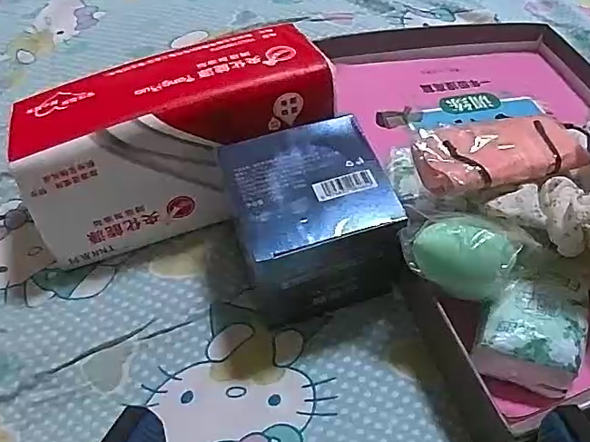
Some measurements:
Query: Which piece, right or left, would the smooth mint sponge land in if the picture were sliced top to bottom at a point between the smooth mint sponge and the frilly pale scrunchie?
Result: Left.
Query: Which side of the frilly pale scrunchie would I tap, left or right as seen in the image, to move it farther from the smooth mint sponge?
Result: Left.
